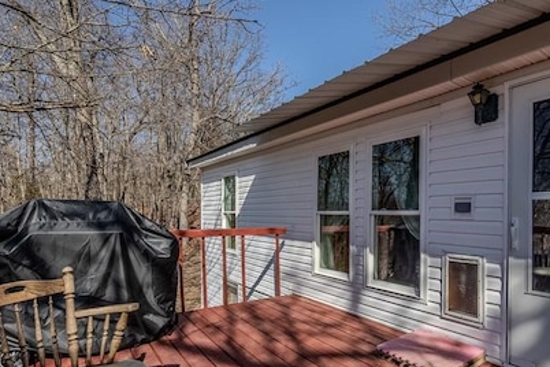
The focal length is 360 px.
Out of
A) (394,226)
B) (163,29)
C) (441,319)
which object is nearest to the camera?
(441,319)

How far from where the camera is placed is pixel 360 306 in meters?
3.75

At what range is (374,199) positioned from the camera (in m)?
3.70

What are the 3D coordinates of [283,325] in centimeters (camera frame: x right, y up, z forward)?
(10, -142, 353)

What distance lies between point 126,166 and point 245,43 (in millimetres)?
5709

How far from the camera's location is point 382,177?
11.9ft

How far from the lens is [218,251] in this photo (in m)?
7.96

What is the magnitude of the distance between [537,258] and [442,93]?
151 cm

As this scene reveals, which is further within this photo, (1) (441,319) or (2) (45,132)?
(2) (45,132)

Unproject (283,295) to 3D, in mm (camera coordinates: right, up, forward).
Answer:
(155, -1655, 5272)

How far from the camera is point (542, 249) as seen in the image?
2.20 meters

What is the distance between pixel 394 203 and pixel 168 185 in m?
10.9

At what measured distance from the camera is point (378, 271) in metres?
3.64

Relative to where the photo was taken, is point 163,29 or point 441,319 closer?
point 441,319

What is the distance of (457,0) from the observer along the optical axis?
25.2 feet

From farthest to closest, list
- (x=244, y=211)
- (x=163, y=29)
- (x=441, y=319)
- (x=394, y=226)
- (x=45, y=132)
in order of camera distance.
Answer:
(x=163, y=29), (x=45, y=132), (x=244, y=211), (x=394, y=226), (x=441, y=319)

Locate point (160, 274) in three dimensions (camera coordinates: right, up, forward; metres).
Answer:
(-0.95, -0.80, 3.24)

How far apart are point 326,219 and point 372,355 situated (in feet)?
6.61

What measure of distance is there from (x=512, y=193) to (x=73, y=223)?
335 cm

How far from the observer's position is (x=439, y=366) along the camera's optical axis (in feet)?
7.45

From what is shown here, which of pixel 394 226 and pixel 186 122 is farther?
pixel 186 122

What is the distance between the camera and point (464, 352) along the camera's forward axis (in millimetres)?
2435

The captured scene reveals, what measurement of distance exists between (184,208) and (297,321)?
9.46 m
